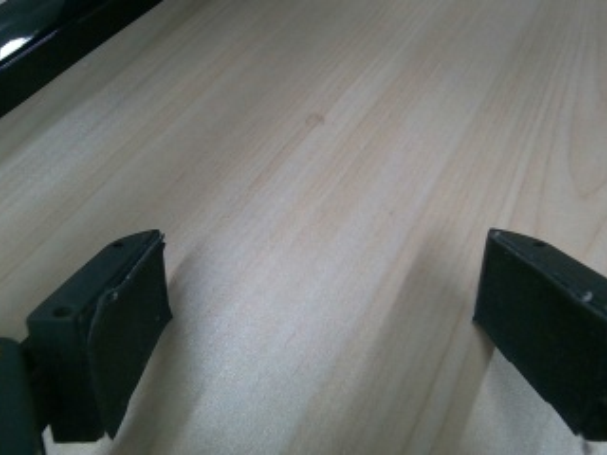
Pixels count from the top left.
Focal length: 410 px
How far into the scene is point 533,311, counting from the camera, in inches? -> About 2.9 in
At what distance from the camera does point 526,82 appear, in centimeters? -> About 14.8 cm
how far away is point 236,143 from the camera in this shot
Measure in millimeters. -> About 128 mm
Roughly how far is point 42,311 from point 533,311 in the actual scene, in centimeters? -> About 8.1 cm
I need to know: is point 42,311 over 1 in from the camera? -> Yes
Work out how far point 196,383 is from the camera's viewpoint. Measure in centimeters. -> About 9.4 cm
